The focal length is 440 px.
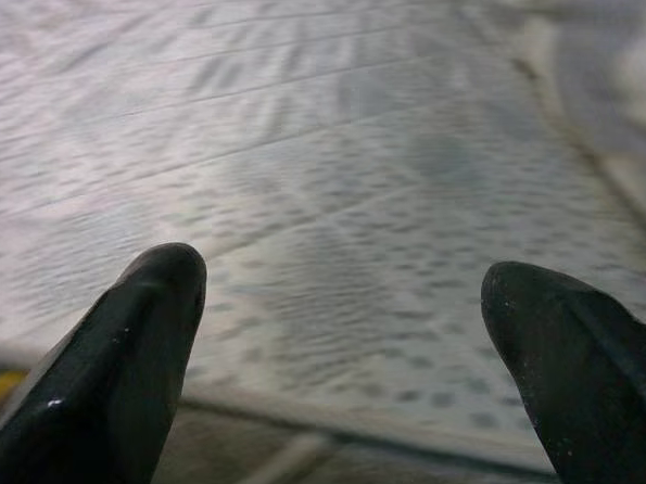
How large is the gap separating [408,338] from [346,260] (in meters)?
0.064

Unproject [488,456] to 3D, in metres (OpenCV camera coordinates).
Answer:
(0.074, 0.096, 0.196)

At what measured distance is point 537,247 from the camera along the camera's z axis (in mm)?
307

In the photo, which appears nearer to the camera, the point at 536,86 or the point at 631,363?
the point at 631,363

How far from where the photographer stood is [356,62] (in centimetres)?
52.5

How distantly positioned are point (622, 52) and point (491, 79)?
0.697 feet

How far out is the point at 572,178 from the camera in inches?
14.94

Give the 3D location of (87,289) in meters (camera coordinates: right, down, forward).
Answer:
(-0.132, 0.027, 0.244)

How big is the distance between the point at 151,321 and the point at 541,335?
0.222ft

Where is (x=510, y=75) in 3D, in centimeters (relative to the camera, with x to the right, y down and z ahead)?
(23.0, -20.4, 54.2)

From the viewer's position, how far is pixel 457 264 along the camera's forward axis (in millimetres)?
284

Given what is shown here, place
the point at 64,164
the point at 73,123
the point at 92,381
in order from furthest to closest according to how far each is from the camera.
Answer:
the point at 73,123 > the point at 64,164 > the point at 92,381

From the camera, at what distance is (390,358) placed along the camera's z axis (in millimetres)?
227

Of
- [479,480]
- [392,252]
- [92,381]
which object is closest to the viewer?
[92,381]

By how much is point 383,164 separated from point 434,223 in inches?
3.04

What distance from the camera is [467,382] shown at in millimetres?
220

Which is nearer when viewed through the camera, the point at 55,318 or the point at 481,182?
the point at 55,318

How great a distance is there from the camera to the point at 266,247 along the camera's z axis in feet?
0.912

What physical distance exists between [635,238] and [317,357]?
261 millimetres

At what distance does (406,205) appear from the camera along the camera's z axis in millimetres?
325

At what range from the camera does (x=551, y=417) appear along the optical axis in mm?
77

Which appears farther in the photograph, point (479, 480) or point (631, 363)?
point (479, 480)

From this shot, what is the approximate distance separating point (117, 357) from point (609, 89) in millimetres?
368
